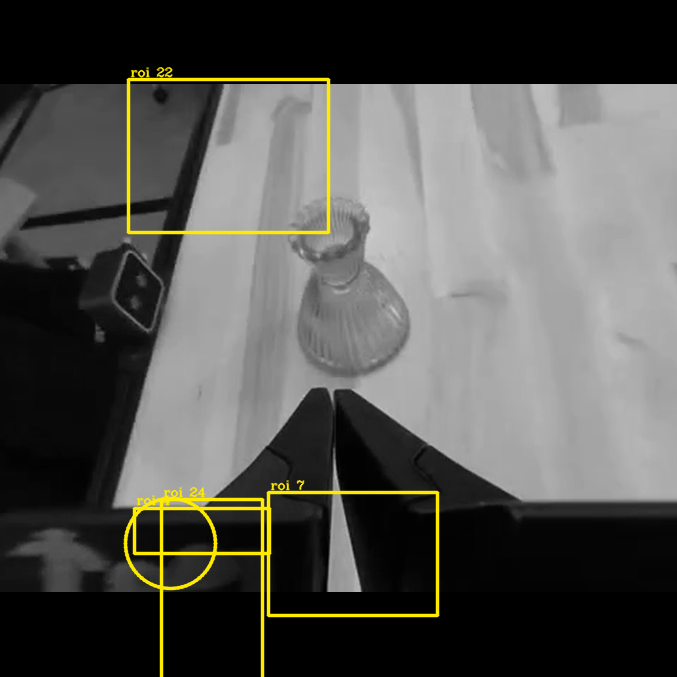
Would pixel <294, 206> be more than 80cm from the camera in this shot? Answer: no
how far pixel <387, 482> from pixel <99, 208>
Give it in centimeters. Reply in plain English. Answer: My estimate is 201.3cm.
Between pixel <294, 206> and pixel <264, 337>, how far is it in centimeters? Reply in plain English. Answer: That's roughly 11.7cm.
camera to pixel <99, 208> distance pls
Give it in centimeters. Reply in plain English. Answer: It's roughly 175.0cm from the lens.
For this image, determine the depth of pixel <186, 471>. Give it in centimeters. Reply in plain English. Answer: Looks like 25.7cm.
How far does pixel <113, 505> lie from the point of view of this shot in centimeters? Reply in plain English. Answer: 25.3cm.
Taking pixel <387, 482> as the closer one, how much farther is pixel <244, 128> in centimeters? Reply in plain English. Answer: 35.0cm, approximately.
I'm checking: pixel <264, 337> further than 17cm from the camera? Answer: yes
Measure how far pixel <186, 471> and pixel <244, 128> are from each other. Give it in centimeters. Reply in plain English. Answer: roughly 31.4cm
